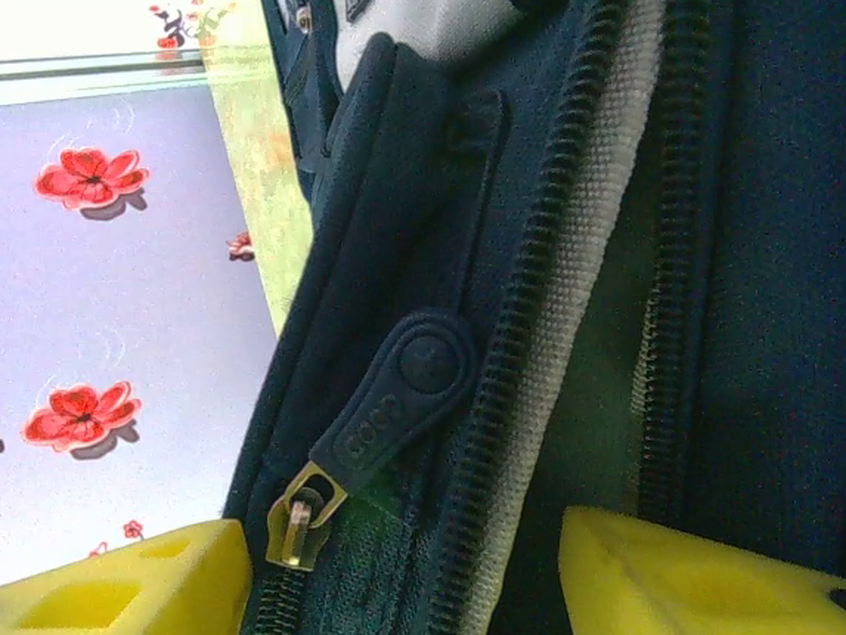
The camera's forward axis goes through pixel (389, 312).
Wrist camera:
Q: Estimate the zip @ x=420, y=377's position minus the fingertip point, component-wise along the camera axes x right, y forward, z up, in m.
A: (0.003, -0.009, 0.027)
